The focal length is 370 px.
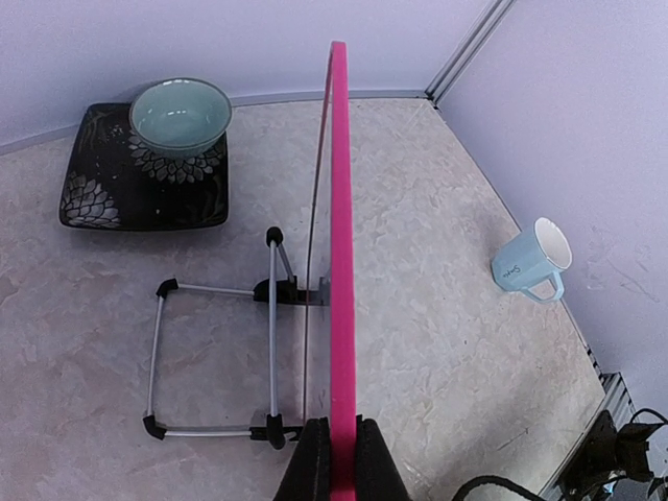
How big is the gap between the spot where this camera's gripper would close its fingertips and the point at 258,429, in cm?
26.4

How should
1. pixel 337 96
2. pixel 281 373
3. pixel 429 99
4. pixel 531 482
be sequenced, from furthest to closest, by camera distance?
pixel 429 99 → pixel 531 482 → pixel 281 373 → pixel 337 96

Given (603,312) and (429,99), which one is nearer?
(603,312)

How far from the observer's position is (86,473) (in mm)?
236

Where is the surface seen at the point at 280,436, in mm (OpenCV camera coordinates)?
(-51, 173, 313)

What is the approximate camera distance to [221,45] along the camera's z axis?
0.43m

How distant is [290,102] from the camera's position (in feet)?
1.82

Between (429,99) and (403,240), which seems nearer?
(403,240)

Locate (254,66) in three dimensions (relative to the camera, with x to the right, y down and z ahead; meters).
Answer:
(-0.121, -0.276, 0.496)

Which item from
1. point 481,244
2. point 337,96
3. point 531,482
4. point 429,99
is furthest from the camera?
point 429,99

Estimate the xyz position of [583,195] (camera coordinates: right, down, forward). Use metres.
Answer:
(0.462, -0.103, 0.573)

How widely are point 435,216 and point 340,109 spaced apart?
17.61 inches

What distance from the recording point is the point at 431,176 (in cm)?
59.7

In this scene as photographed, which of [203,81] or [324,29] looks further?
[324,29]

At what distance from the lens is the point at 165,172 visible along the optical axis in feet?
1.32

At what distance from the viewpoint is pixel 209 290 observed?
0.37 m

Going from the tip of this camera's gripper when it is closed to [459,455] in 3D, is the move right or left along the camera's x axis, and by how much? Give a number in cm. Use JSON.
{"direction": "right", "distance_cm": 14.8}

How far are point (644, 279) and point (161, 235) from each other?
2.514ft

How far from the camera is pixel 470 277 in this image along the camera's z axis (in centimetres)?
52.1

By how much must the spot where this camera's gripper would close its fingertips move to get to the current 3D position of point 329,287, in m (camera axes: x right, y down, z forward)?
(-0.003, -0.041, 0.006)

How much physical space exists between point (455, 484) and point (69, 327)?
1.492 ft

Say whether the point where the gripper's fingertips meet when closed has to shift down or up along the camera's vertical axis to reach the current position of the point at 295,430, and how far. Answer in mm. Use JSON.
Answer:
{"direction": "down", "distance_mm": 124}

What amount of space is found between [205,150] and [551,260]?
48.3cm

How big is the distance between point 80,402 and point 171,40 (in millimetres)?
427

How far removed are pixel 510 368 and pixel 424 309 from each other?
166 millimetres

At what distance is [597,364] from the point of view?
0.59 metres

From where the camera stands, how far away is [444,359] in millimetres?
436
